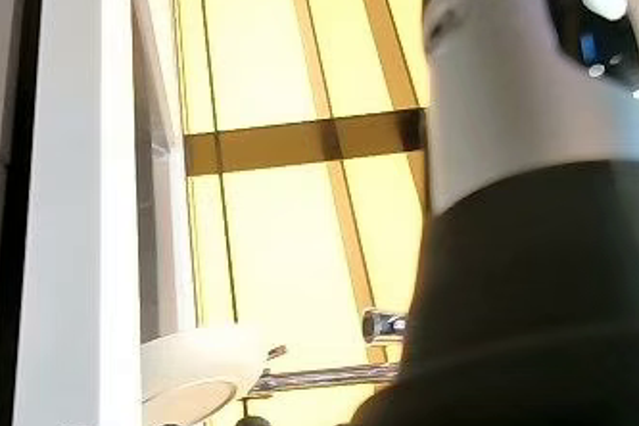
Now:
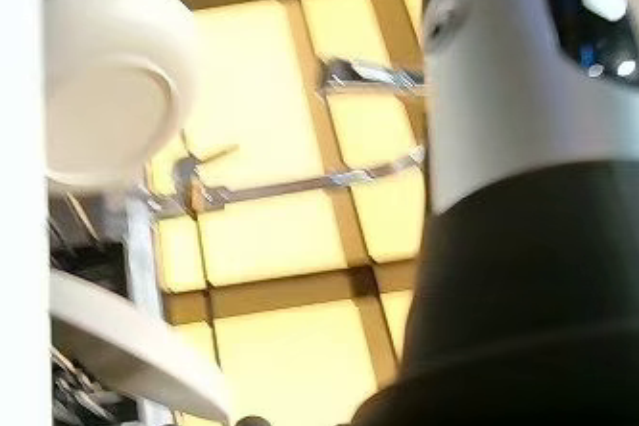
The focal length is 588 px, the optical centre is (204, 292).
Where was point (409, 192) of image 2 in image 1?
hidden
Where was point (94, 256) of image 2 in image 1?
out of view
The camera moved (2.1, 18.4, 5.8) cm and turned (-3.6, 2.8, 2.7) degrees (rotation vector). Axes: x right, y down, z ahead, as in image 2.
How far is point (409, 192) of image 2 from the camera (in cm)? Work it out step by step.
Match in image 1: hidden, so can't triangulate
Depth: about 80.9 cm
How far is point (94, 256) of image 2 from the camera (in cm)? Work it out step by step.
Match in image 1: out of view, so can't triangulate
Depth: about 62.0 cm
